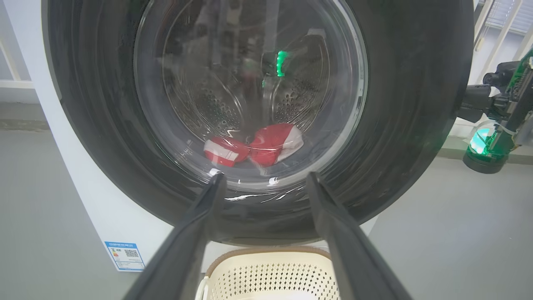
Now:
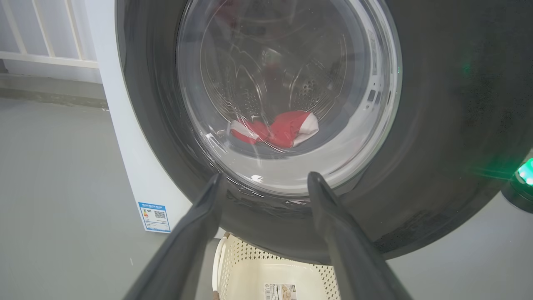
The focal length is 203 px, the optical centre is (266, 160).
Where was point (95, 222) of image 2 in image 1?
[59, 265]
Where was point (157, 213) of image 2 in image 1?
[128, 252]
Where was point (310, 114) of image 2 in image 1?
[294, 127]
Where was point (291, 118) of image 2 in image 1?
[274, 133]
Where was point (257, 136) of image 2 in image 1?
[236, 156]
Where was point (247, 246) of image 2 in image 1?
[235, 280]
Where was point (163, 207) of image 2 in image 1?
[134, 245]
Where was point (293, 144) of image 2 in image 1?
[277, 161]
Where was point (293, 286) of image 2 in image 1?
out of view
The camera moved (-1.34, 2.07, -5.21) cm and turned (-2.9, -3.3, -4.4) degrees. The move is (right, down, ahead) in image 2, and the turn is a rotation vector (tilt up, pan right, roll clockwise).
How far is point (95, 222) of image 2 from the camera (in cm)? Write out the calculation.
In image 1: (59, 265)
Lens distortion: too large to triangulate
Depth ≈ 60.1 cm
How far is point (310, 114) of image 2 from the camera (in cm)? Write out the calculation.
In image 1: (294, 127)
Lens distortion: small
Without the rotation = (294, 127) rotated by (2.9, 3.3, 4.4) degrees = (309, 119)
Shift in y = 119 - 114 = 5 px, too small to triangulate
Depth ≈ 43.8 cm
